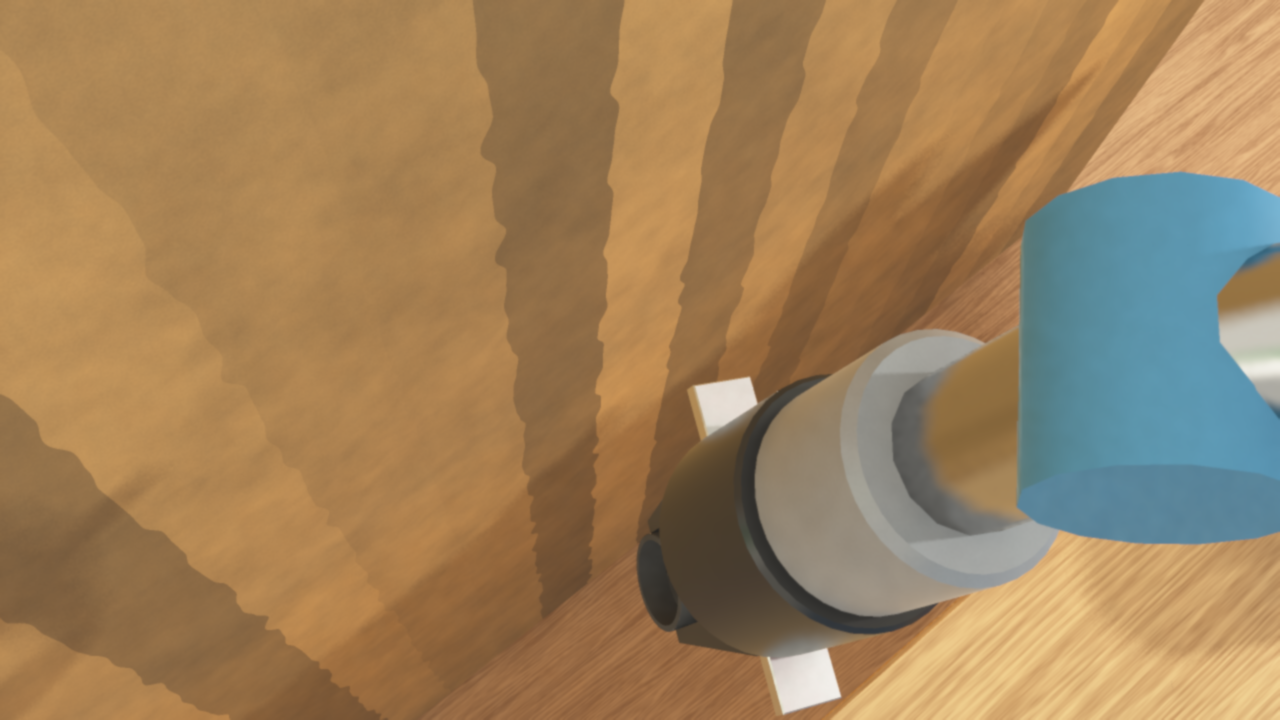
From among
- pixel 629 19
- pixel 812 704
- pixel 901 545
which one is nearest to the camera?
pixel 901 545

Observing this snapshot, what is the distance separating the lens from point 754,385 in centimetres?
113.0

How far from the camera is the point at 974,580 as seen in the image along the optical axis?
0.33 metres

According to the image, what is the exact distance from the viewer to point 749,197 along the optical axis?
0.72m

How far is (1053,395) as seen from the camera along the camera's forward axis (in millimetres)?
263

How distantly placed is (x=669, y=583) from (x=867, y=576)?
19.0 centimetres

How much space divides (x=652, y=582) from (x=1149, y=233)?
0.981 ft

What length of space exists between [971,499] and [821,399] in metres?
0.05

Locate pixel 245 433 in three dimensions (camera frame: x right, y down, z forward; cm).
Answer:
(-15.4, 2.9, 52.0)

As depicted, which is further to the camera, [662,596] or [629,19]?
[662,596]

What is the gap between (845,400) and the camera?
13.20 inches

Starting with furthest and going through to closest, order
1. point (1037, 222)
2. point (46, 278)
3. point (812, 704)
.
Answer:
point (812, 704)
point (46, 278)
point (1037, 222)

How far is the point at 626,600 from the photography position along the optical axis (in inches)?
52.68

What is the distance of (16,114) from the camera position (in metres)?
0.30

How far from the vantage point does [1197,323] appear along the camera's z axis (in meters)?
0.25

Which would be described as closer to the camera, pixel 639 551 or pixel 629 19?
pixel 629 19

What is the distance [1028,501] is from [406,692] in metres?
0.95

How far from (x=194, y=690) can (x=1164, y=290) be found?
62.1 cm

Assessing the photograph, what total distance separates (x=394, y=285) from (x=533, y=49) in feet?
0.38

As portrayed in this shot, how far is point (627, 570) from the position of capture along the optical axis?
1.35 m

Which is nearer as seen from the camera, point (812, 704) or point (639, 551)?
point (812, 704)

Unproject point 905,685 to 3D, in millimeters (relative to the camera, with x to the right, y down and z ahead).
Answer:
(131, 161, 660)

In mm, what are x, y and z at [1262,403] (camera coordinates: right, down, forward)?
(116, 8, 248)
